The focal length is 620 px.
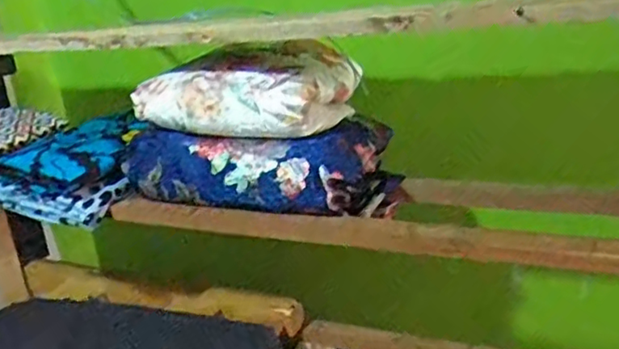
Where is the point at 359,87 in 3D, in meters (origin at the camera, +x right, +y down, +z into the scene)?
(0.068, -0.119, 0.847)

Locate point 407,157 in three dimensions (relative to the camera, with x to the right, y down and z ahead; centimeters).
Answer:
(17.6, -3.1, 111.1)

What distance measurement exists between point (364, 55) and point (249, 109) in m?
0.580

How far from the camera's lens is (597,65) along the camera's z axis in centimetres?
68.4

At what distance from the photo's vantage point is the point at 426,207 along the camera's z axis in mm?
807

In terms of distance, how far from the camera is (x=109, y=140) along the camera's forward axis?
2.842 feet

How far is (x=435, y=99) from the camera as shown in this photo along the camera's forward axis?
903mm

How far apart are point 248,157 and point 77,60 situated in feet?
3.186

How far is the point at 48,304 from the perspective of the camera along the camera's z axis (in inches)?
37.23

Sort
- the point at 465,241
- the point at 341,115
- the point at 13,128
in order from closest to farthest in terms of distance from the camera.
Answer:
the point at 465,241 → the point at 341,115 → the point at 13,128

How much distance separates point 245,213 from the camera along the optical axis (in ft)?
2.369

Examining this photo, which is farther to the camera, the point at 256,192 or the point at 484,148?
the point at 484,148

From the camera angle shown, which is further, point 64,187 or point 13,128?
point 13,128

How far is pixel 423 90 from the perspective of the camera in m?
0.897

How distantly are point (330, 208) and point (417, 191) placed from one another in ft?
0.530

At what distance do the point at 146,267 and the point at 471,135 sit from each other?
56.1cm

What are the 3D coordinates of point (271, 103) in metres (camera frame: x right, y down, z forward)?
(-0.042, -0.080, 0.690)

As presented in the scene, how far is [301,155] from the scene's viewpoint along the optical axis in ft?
2.270

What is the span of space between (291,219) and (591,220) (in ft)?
1.083

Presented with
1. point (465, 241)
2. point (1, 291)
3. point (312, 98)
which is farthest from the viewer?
point (1, 291)

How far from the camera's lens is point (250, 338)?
833mm

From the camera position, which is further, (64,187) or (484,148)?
(484,148)

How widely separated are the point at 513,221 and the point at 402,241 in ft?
0.586
